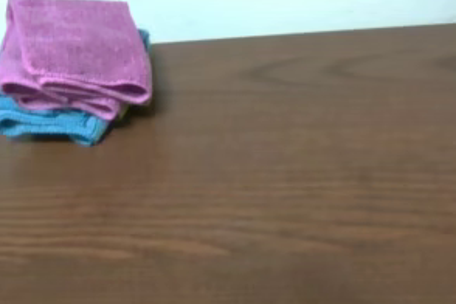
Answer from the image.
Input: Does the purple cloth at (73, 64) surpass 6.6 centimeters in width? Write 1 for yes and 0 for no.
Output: 1
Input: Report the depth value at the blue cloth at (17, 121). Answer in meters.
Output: Around 0.435 meters.
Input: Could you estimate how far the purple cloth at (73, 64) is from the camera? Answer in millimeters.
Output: Around 418 millimeters.
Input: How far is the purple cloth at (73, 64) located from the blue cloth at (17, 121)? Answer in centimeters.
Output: Around 7.4 centimeters.
